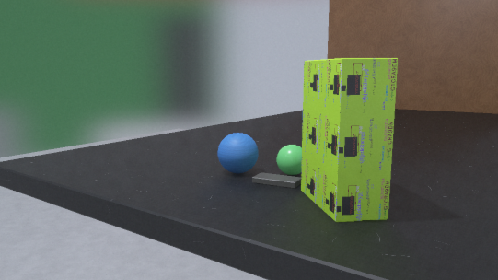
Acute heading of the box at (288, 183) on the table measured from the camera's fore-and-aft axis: 64°
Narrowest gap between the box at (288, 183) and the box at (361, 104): 1.0 cm
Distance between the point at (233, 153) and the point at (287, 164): 7.0 cm
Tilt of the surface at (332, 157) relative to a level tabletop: 90°
